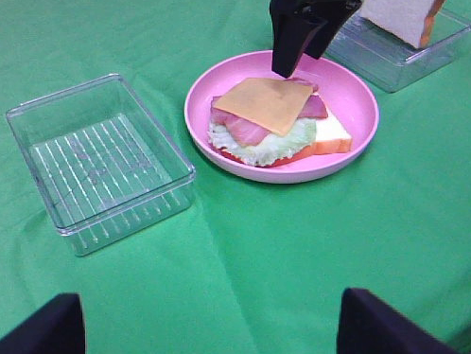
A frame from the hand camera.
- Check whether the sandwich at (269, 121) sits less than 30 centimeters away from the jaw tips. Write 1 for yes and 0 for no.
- 0
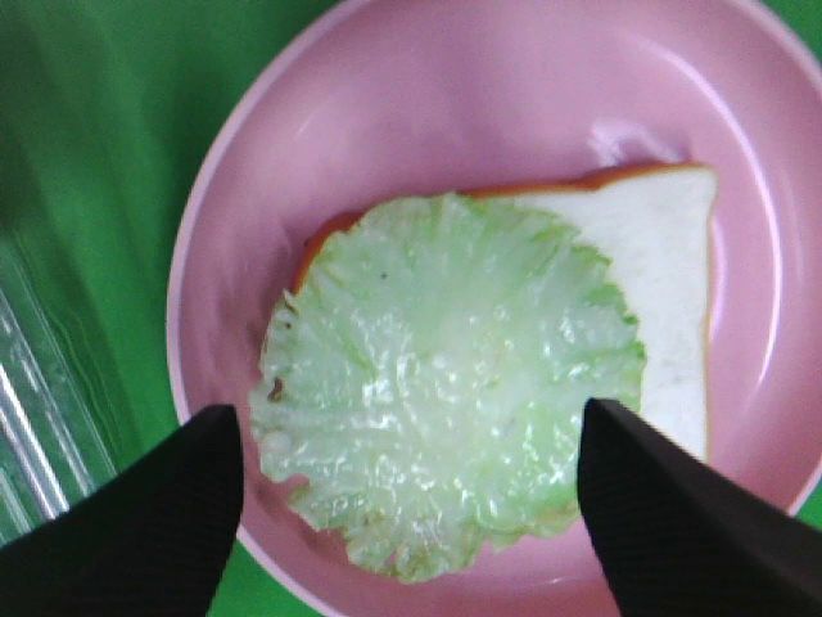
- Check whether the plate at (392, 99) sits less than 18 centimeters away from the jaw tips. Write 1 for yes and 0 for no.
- 1
